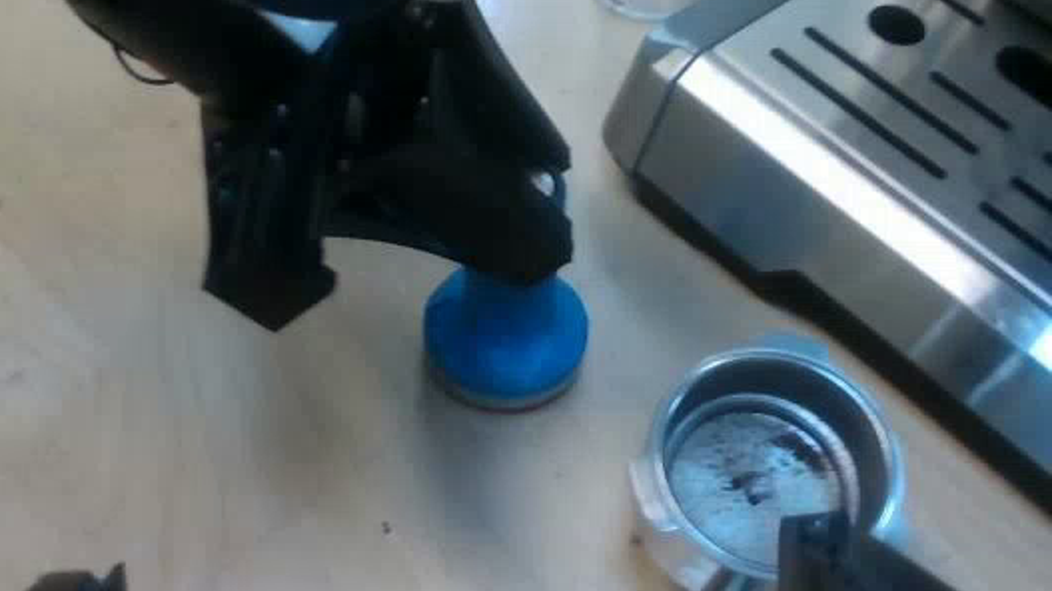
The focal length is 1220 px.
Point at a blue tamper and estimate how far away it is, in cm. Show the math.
Position in the image: (504, 344)
Edge pixels: (424, 334), (583, 348)
Size in the image = √((583 - 424)² + (348 - 334)²) = 160 px
Physical size ≈ 4.8 cm
Depth = focal length · physical size / size in the image = 1220 · 4.8 / 160 = 36.6 cm
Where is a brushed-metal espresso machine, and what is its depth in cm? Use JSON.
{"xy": [837, 120], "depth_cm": 36.5}
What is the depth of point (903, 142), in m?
0.36
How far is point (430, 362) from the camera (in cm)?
38.1
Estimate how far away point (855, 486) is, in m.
0.30
